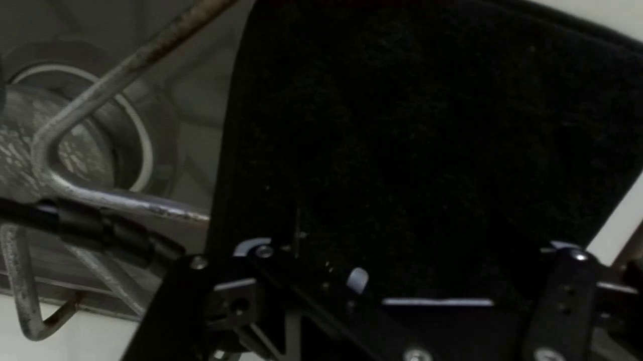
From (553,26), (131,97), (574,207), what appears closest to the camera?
(553,26)

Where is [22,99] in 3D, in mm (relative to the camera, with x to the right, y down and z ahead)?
(-129, -35, 157)

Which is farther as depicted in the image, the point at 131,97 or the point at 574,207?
the point at 131,97

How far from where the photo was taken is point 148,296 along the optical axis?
17.8 cm

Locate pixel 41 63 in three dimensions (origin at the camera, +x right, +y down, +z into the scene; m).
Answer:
(-0.134, -0.056, 0.175)

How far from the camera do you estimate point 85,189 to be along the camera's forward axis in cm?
14.8

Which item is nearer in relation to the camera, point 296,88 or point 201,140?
point 296,88

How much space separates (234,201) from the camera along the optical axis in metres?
0.165

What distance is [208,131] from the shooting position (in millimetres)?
187

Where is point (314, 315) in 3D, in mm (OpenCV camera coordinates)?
(-2, 31, 86)

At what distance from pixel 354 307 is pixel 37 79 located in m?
0.184

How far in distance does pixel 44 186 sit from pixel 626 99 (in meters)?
0.254

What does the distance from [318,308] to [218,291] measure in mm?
36

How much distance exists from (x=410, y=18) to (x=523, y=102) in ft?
0.182

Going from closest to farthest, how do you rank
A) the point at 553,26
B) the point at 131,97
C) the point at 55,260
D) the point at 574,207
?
the point at 553,26, the point at 574,207, the point at 131,97, the point at 55,260

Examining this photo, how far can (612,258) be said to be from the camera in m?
0.178

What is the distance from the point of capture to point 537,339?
0.074 m

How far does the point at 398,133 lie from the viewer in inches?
6.04

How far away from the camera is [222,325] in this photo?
0.112 metres

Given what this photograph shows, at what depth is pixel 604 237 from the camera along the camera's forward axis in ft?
0.569

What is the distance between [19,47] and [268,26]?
124mm

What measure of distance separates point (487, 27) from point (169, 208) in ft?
0.461

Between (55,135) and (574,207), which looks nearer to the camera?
(55,135)
